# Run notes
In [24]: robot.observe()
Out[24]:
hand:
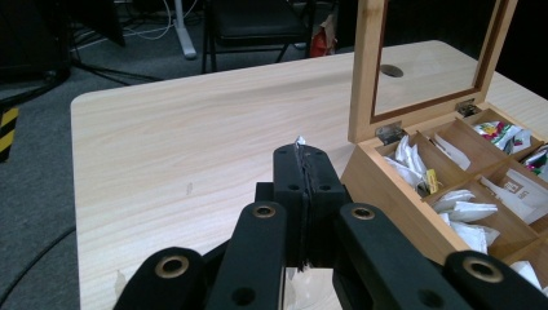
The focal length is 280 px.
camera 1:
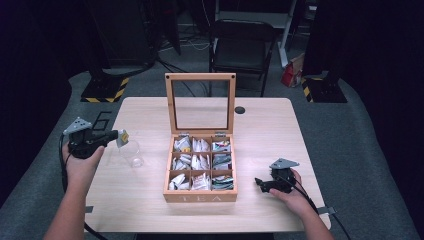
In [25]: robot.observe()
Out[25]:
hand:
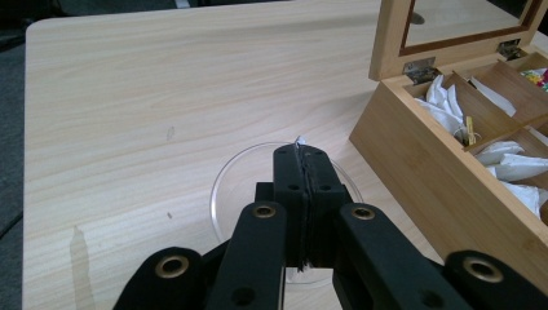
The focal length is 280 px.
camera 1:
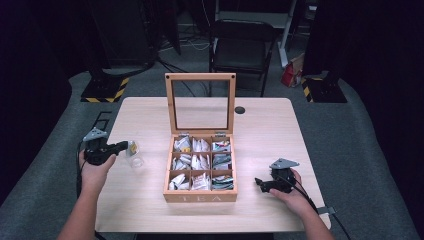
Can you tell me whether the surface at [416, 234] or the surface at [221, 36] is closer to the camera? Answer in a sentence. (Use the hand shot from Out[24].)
The surface at [416, 234] is nearer.

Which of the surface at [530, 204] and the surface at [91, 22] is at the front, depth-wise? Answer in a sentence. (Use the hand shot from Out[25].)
The surface at [530, 204] sits closer.

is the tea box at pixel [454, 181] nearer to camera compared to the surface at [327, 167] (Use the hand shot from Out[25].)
no

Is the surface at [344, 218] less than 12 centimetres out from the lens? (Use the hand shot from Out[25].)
yes

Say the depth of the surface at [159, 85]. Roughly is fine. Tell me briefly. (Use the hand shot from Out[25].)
Close to 29 centimetres.

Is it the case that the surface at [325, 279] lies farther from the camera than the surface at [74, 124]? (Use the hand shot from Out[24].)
no

